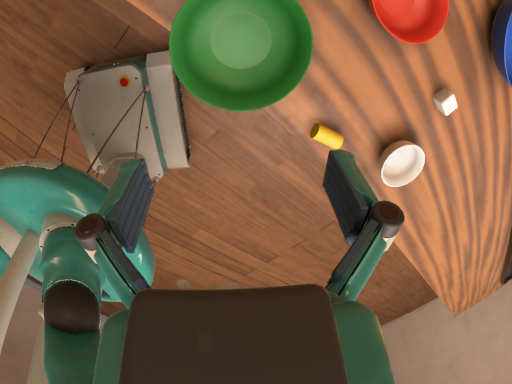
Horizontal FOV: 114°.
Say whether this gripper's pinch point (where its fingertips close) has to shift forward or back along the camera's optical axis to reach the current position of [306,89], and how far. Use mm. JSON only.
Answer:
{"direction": "forward", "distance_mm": 186}

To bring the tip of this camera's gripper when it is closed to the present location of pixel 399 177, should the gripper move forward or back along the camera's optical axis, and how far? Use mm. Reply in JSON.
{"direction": "forward", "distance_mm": 269}

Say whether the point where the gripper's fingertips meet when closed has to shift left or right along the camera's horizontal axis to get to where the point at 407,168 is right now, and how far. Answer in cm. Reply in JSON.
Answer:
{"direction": "right", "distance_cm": 27.9}

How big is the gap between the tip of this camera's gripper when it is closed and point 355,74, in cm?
27.0

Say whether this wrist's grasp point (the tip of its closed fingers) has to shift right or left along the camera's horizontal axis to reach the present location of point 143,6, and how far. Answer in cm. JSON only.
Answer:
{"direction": "left", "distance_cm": 12.5}

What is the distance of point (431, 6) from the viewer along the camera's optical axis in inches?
8.45

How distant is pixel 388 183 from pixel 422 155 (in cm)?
7.7

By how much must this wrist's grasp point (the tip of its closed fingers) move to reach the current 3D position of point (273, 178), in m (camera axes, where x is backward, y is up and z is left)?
(-1.277, 0.063, -0.107)

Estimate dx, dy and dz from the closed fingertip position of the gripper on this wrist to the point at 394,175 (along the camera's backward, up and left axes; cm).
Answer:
(-27.3, 1.8, -25.5)

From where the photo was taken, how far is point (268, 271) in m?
2.069

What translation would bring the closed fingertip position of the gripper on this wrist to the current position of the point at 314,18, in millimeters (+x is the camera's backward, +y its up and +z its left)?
(-121, 199, -81)

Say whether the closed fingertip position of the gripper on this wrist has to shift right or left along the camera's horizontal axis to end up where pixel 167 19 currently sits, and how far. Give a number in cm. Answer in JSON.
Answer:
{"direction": "left", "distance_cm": 9.6}

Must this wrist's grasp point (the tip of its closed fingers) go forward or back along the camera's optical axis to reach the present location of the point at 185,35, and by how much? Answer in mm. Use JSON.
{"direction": "forward", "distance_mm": 106}

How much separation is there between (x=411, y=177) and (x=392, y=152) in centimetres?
8.2

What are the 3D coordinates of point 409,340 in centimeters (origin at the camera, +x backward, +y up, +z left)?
(-322.5, -246.3, -254.6)

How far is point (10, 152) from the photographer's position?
3.658 ft

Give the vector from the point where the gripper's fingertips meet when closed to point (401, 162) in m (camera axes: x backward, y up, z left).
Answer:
(-0.267, 0.041, -0.268)

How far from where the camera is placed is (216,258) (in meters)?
1.899

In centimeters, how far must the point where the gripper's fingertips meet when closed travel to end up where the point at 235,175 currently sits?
125.4

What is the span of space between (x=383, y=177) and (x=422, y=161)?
7.8cm
